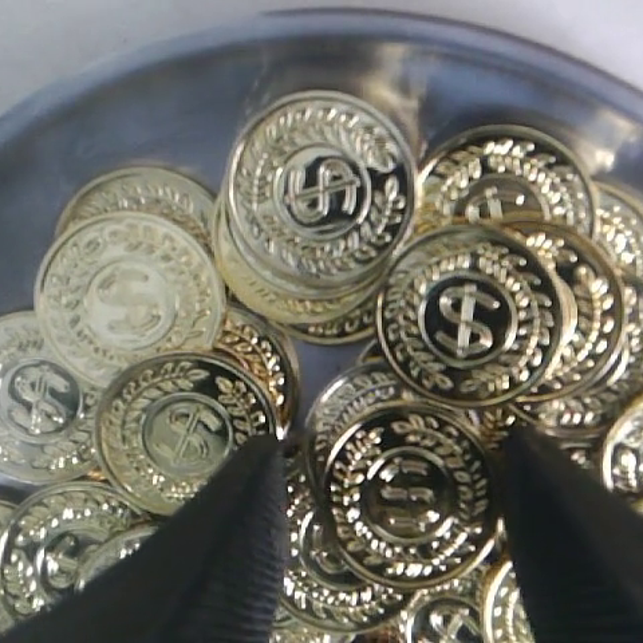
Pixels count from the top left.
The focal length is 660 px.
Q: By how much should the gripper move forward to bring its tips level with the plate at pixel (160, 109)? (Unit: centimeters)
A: 2.4
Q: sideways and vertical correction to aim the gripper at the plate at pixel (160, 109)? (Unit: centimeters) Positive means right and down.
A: -4.2, -6.3
